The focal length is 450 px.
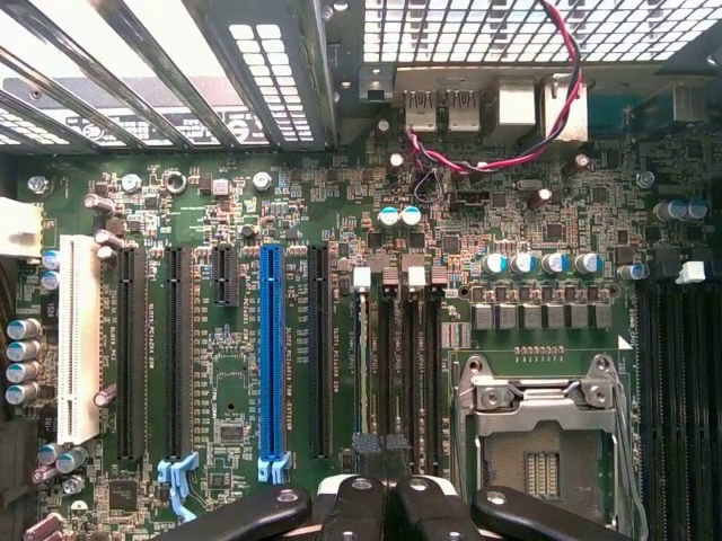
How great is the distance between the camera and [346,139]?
19.9 cm

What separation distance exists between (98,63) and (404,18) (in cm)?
9.0

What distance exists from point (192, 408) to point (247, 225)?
0.084 metres

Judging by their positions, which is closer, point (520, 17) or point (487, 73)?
point (520, 17)

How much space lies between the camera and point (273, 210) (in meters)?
0.198

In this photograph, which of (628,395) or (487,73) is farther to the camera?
(628,395)

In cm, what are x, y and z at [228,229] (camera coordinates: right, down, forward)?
(-5.9, -2.1, 19.8)

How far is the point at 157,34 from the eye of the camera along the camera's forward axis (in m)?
0.108

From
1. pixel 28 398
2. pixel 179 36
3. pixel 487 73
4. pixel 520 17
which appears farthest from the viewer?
pixel 28 398

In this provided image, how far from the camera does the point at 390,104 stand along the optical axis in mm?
190

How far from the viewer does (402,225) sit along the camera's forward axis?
7.70 inches

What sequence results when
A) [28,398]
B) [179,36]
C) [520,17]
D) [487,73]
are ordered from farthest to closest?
[28,398] → [487,73] → [520,17] → [179,36]

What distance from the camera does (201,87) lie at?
5.47 inches

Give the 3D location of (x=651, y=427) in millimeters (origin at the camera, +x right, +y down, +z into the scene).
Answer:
(127, 67, 192)

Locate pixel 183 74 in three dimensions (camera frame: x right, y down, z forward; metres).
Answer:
(-0.052, -0.059, 0.130)

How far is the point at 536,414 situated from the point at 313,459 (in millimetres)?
98

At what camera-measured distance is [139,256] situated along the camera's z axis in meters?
0.192

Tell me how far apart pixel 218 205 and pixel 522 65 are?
0.449 ft

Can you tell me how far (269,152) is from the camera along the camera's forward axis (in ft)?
0.654

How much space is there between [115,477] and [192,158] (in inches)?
5.73

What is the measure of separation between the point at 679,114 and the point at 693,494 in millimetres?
162

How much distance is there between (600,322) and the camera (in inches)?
7.52

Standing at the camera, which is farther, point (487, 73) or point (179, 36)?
point (487, 73)
